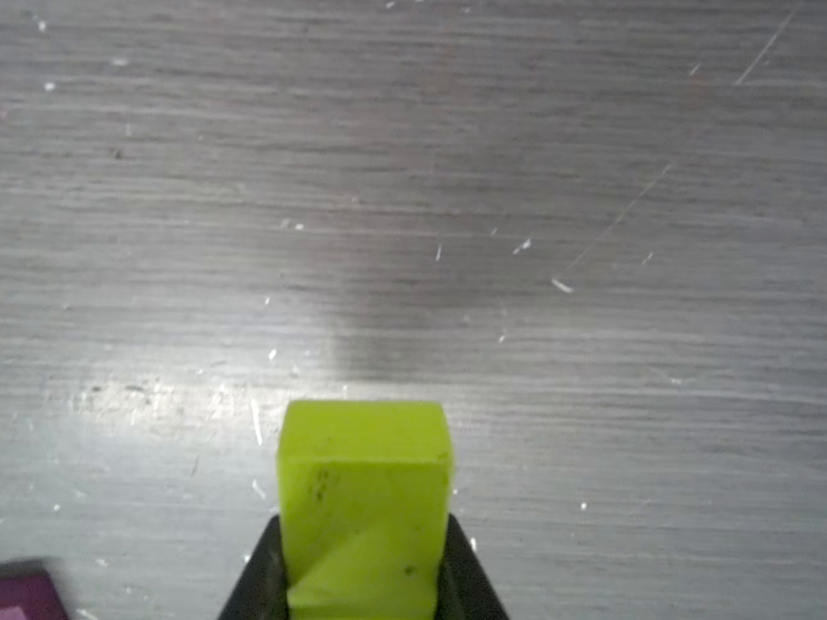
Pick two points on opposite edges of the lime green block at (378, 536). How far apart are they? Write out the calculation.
Real size ≈ 3.0 cm
Edges: (282, 536), (444, 536)
Size in the image = 444 - 282 = 162 px
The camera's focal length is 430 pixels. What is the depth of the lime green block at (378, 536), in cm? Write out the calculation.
Distance = focal length · real size / size in the image = 430 · 3.0 / 162 = 8.0 cm
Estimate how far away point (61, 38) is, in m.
0.114
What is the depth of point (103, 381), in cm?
14.3
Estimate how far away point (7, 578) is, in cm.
16.9
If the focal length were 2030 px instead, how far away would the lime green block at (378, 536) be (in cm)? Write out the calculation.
Distance = focal length · real size / size in the image = 2030 · 3.0 / 162 = 37.6 cm
